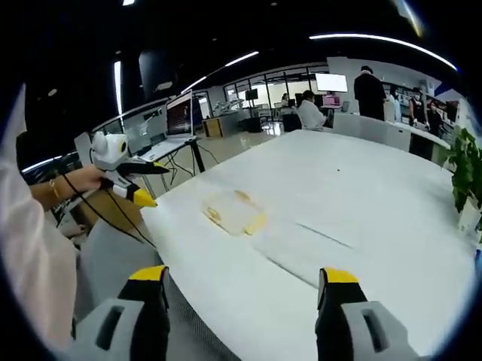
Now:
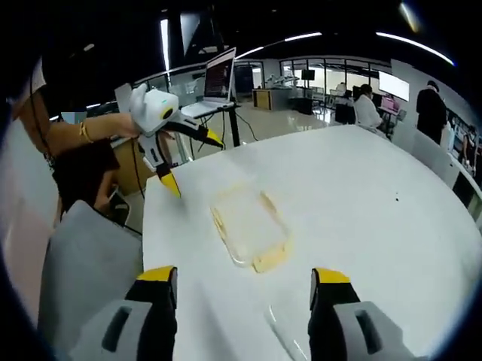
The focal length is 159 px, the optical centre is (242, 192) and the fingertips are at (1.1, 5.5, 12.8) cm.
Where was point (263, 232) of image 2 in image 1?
[244, 213]
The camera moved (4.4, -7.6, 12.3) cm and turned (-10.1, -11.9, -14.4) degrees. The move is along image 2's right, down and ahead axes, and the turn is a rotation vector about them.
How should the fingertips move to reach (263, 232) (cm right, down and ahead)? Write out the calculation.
In image 1: (244, 213)
Lens distortion: small
With the camera's turn undone = (244, 213) rotated by (10.1, 11.9, 14.4) degrees = (275, 189)
Parallax in y = 189 - 232 = -43 px
Pixels from centre = 189 - 192 = -3 px
Depth = (focal length * move down - pixels from centre * move ahead) / parallax = (159 * (-7.6) - (-3) * 12.3) / (-43) = (-1208.4 - (-36.9)) / (-43) = -1171.5 / (-43) = 27.2 cm
Right of the camera: about 3.6 cm
Down from the camera: about 7.1 cm
Offset = (right, down, depth) - fingertips = (3.6, 7.1, 27.2) - (1.1, 5.5, 12.8) = (2.5, 1.6, 14.4) cm
Between the fingers? no
